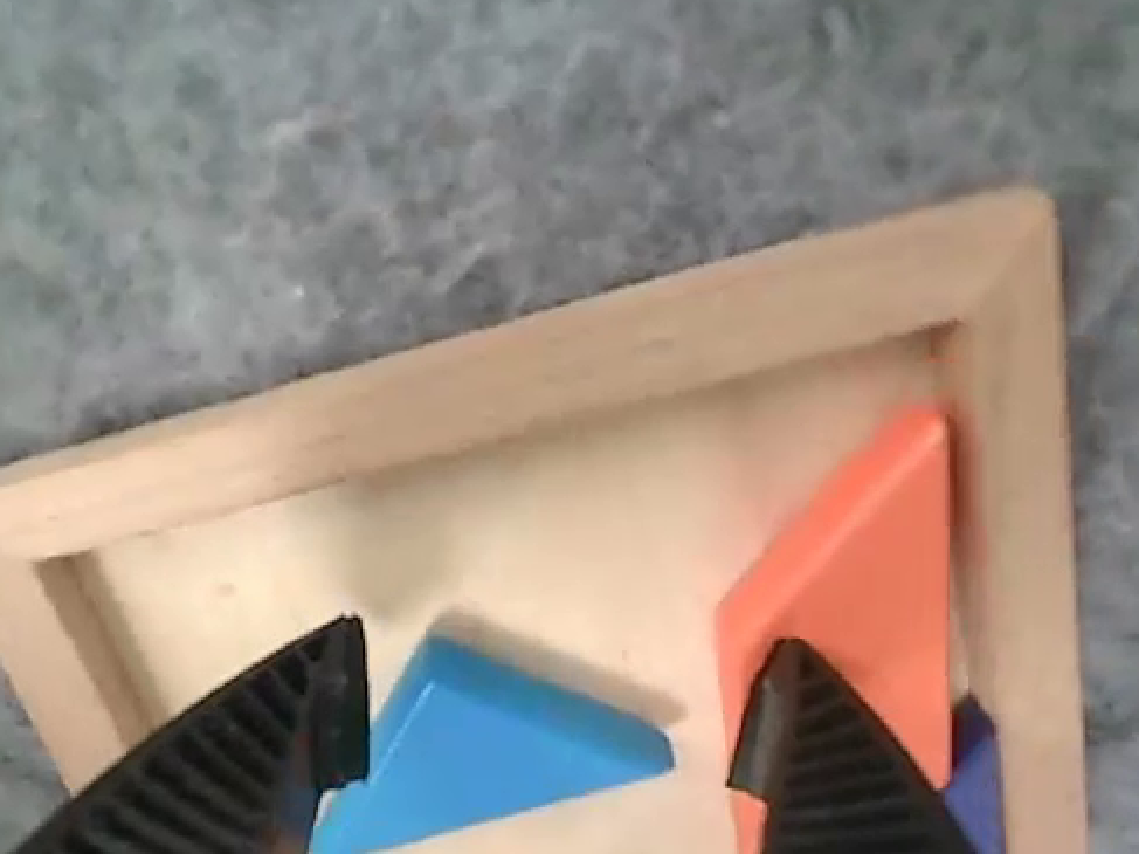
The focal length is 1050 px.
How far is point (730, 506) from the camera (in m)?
0.12
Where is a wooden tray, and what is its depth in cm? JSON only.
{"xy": [548, 487], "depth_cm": 12.0}
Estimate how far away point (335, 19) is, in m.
0.10
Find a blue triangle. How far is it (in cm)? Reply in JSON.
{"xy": [475, 740], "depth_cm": 12.5}
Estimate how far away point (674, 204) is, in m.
0.11
